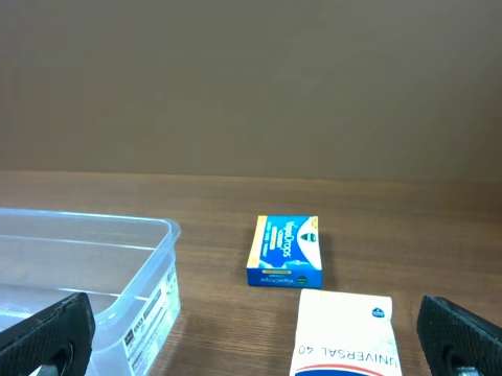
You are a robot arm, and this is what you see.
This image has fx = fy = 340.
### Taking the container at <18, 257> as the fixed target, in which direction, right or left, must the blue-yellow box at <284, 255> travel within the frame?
left

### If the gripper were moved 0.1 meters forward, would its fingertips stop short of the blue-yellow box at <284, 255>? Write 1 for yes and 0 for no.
1

